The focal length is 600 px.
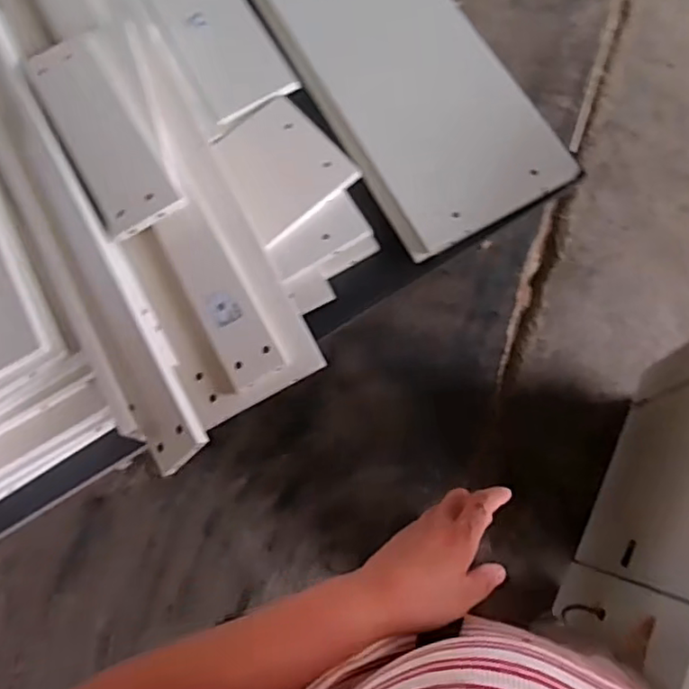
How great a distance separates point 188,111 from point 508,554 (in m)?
1.139

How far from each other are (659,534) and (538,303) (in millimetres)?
772

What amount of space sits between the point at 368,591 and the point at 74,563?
1.379 m

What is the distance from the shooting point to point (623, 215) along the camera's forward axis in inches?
62.09

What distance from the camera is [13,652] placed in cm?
156.2

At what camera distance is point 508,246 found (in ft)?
5.232

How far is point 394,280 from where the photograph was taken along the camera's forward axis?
1100 millimetres

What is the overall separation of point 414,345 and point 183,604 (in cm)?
82.0

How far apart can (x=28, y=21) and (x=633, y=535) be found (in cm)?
140.8

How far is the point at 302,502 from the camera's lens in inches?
59.36

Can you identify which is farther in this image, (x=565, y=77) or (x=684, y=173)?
(x=565, y=77)

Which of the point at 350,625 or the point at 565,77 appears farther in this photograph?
the point at 565,77

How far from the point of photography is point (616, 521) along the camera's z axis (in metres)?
1.074

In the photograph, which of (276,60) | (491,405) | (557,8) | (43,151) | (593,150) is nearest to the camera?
(43,151)

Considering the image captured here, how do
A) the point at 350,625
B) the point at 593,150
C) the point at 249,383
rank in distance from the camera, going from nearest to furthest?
1. the point at 350,625
2. the point at 249,383
3. the point at 593,150

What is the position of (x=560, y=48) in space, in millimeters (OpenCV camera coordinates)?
(676, -928, 1764)

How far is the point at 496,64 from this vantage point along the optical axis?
111.1cm

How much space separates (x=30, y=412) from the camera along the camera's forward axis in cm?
105.0

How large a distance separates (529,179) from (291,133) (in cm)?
46.2

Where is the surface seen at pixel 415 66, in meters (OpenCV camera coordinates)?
(0.143, -0.556, 1.156)

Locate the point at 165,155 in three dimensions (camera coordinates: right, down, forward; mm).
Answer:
(-289, -310, 995)

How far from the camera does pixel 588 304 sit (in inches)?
60.74

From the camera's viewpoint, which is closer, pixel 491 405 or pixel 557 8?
pixel 491 405
